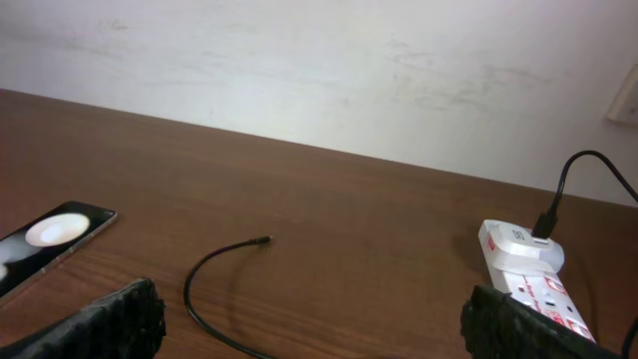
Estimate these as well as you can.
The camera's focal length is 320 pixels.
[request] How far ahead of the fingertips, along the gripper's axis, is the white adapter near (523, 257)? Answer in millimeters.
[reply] 193 millimeters
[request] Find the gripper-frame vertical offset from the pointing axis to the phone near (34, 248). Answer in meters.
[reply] down 0.127 meters
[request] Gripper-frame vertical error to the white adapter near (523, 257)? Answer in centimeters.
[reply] down 13.7 centimeters
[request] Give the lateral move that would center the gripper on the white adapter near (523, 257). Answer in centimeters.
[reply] right 21.0 centimeters
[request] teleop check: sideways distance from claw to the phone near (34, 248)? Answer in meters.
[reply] left 0.285 meters
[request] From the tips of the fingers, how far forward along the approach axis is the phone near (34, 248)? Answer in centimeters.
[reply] 19.0 centimeters
